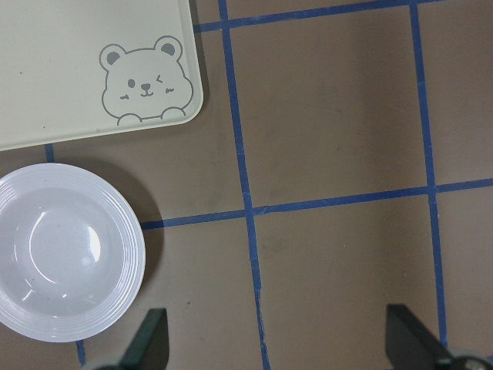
The gripper lines up with the tray near <91, 68> by moving to the left.
Side of the white round plate near <72, 250> the gripper is on (as seen in the image): right
Gripper direction (vertical, image) to get away from the tray near <91, 68>: down.
In this shot, the vertical image direction of the white round plate near <72, 250> with respect to the tray near <91, 68> is down.
